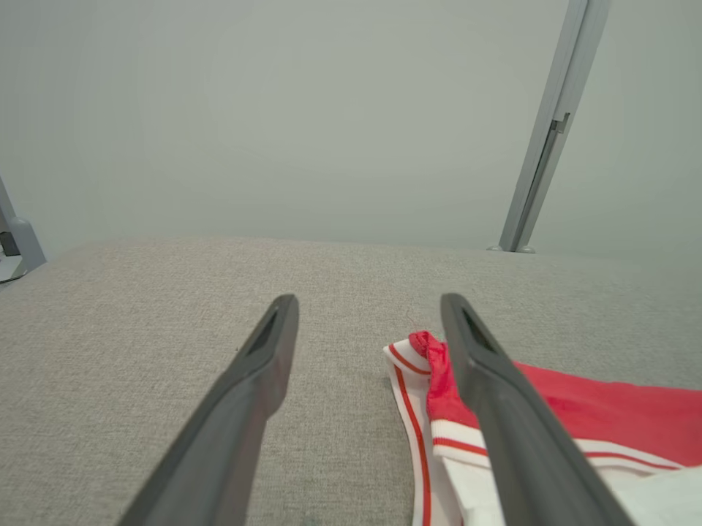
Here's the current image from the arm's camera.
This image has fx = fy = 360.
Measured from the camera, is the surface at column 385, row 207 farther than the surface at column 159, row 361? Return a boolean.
true
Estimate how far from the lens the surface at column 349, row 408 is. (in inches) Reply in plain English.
The surface at column 349, row 408 sits 8.3 inches from the camera.
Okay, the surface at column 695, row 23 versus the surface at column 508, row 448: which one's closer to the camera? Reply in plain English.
In the depth comparison of the surface at column 695, row 23 and the surface at column 508, row 448, the closer one is the surface at column 508, row 448.
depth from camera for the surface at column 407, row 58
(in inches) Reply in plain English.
The range from the camera to the surface at column 407, row 58 is 22.9 inches.
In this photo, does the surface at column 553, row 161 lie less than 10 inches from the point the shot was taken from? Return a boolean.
false
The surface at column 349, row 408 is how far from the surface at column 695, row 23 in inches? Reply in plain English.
Measured point to point, the surface at column 695, row 23 and the surface at column 349, row 408 are 31.9 inches apart.
